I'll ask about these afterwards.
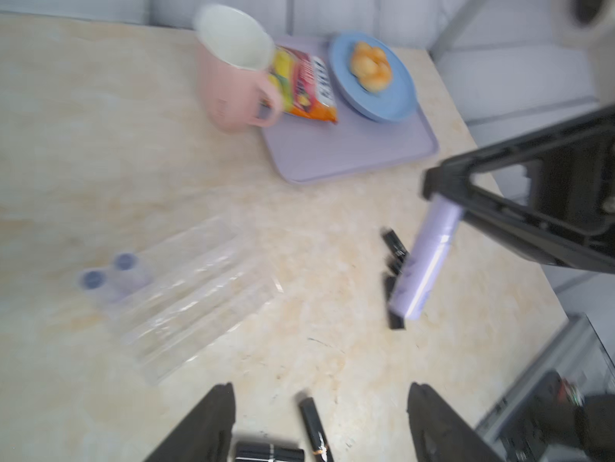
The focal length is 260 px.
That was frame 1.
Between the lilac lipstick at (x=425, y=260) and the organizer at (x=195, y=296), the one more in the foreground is the lilac lipstick.
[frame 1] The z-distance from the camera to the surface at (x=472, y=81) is 65.3 cm.
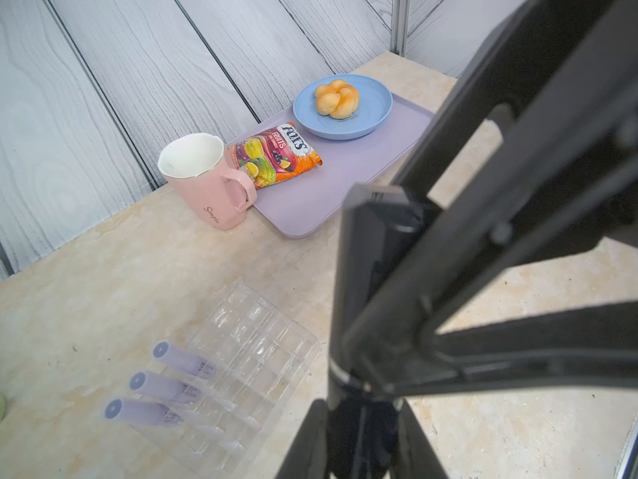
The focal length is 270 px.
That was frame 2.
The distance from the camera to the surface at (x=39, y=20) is 37.2 cm.
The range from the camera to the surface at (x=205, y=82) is 51.0 cm.
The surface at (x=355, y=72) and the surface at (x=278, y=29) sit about 19.2 cm from each other.
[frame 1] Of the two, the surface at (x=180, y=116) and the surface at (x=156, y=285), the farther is the surface at (x=180, y=116).
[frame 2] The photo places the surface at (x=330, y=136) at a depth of 48.6 cm.
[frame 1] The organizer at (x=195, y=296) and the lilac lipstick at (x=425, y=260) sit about 25.7 cm from each other.
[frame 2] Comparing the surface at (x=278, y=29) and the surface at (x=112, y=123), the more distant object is the surface at (x=278, y=29).
